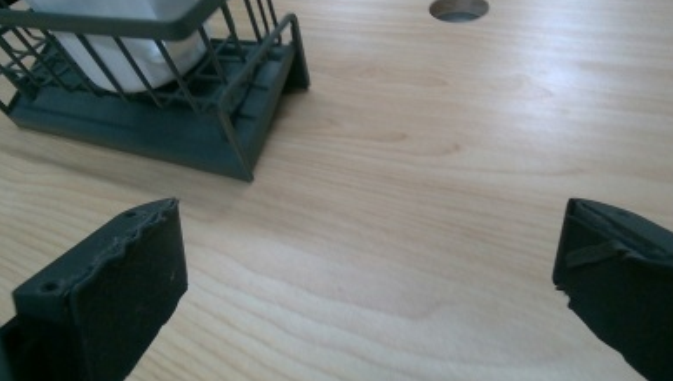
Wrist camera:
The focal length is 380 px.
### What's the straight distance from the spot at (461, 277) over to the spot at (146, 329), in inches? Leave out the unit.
5.6

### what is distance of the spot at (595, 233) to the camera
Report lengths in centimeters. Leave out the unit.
7.4

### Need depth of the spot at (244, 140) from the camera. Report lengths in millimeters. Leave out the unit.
228

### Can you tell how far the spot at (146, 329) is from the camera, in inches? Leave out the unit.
2.9

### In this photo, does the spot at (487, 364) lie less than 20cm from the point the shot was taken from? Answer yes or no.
yes

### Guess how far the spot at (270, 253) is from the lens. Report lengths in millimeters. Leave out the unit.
201

